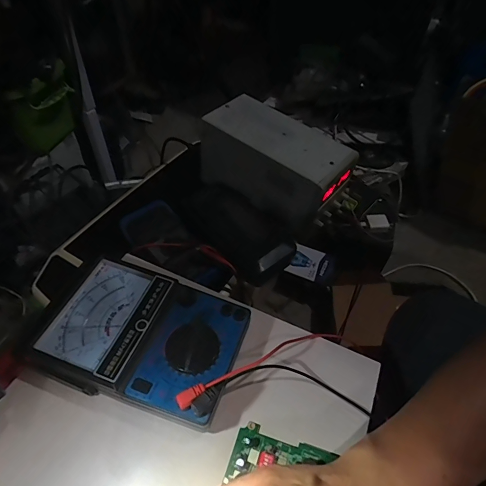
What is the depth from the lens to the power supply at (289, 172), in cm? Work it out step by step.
Opposite edges: (201, 118), (337, 195)
Actual span parallel to the image plane ≈ 29.2 cm
Apparent span = √((337 − 201)² + (195 − 118)²) = 156 px
Focal length ≈ 360 px
Depth = focal length × actual span / apparent span = 360 × 29.2 / 156 = 67.4 cm
